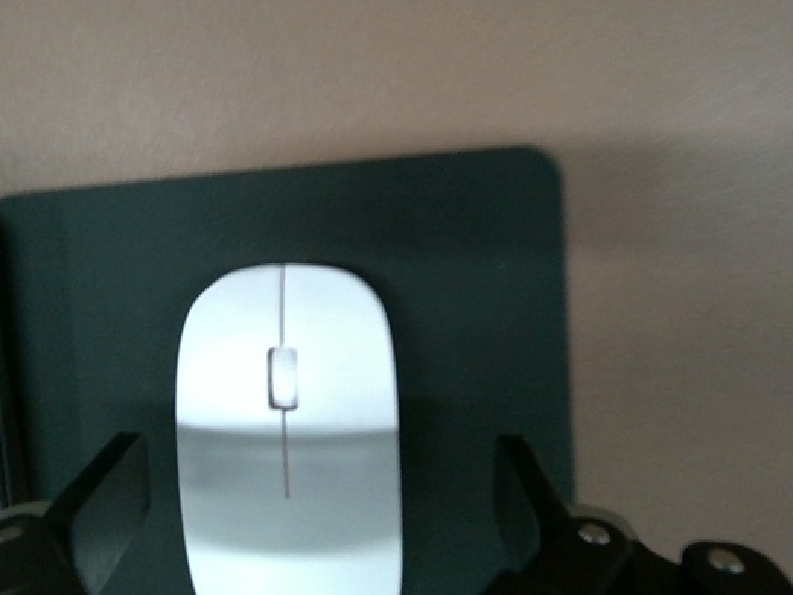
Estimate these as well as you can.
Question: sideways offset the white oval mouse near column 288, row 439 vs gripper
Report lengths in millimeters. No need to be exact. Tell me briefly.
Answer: About 8 mm to the left.

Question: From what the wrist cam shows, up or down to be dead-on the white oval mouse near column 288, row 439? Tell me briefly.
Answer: Needs to go up.

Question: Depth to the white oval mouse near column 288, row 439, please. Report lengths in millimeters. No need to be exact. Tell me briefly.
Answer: That's 153 mm.

